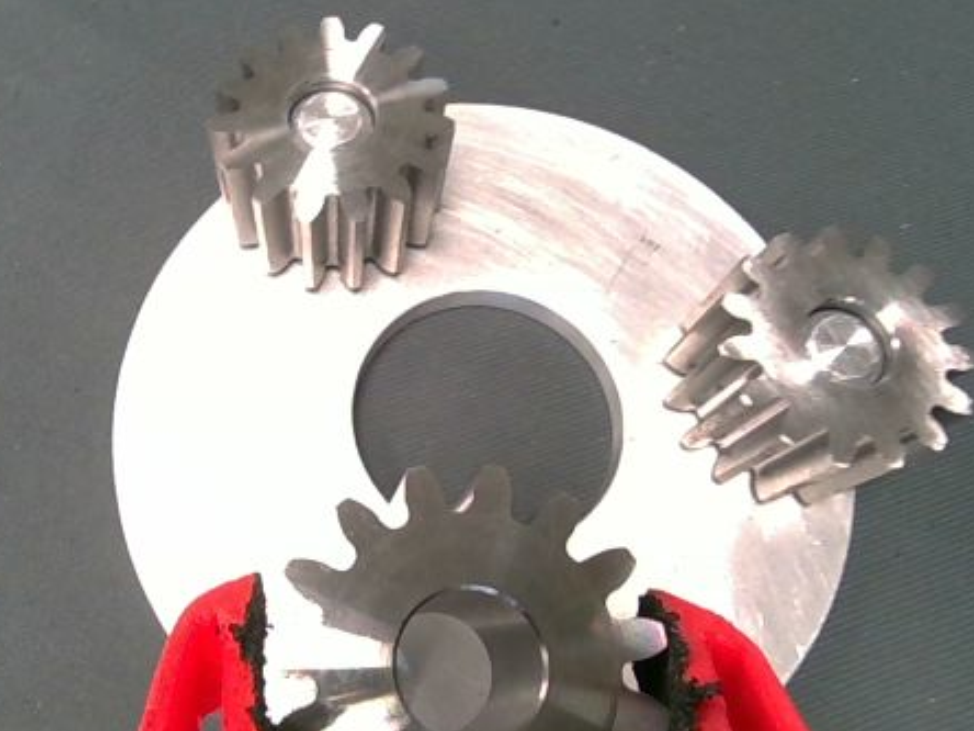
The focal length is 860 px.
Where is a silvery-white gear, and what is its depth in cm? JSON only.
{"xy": [327, 139], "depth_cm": 14.5}
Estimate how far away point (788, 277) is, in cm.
13.9
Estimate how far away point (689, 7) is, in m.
0.20
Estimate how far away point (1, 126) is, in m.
0.18
